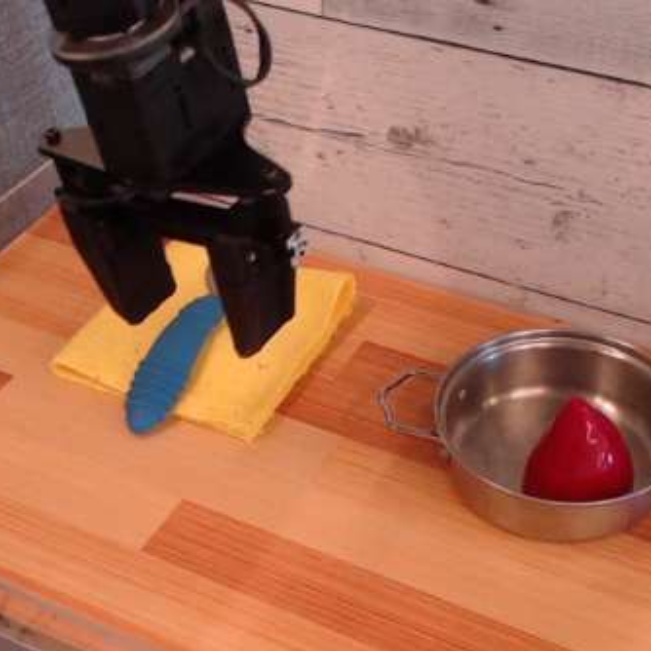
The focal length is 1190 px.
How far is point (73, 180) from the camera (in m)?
0.403
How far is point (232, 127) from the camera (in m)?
0.385
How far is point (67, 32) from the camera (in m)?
0.340
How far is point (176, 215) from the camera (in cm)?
38.8
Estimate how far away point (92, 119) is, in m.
0.366
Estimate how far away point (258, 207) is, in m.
0.369
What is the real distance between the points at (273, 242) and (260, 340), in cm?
3.9
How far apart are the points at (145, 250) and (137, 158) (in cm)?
6.1
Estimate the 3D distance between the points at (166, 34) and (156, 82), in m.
0.015
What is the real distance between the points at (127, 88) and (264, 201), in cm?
5.3
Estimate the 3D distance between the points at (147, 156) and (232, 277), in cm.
4.5
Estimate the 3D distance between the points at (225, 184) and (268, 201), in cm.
1.4
